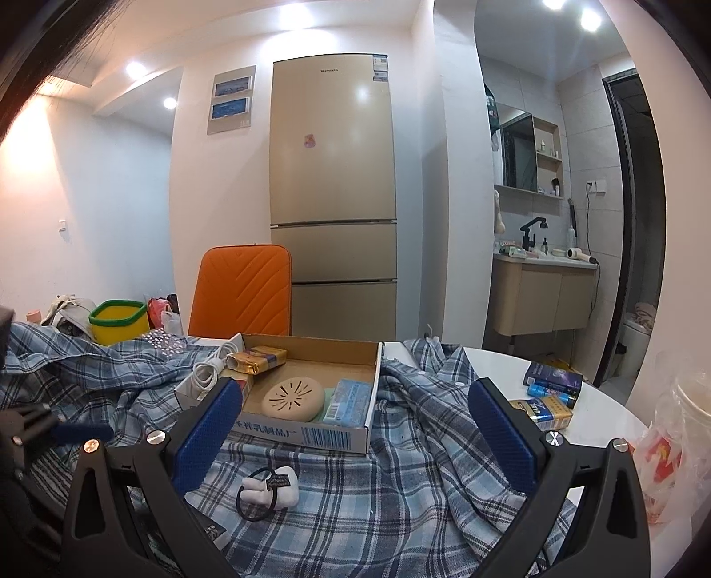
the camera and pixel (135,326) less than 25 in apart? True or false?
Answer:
true
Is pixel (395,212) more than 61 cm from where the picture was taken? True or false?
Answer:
true
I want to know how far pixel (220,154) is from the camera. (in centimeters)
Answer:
Along the camera's viewing axis, pixel (220,154) is 139.4 cm out.
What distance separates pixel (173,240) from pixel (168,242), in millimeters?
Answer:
Pixel (168,242) lies at a distance from pixel (173,240) of about 1770 mm.
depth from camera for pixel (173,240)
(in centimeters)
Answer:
The z-distance from the camera to pixel (173,240) is 153.4 cm.
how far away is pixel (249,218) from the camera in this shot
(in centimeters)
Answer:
Measured from the camera, pixel (249,218) is 151.1 cm away.
